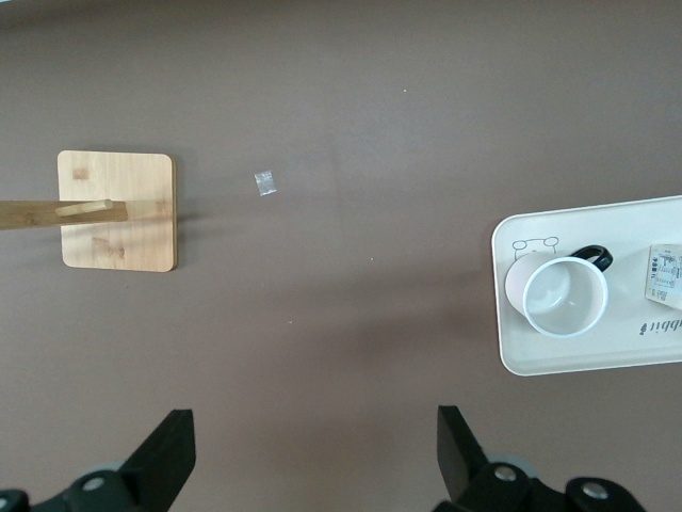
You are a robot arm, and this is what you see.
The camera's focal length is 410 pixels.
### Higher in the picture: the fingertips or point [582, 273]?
point [582, 273]

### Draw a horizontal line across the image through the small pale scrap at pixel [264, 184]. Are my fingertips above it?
no

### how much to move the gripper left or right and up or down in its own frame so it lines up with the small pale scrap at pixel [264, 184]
left 9.7 centimeters, up 13.0 centimeters

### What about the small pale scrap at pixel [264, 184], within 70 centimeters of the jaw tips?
yes

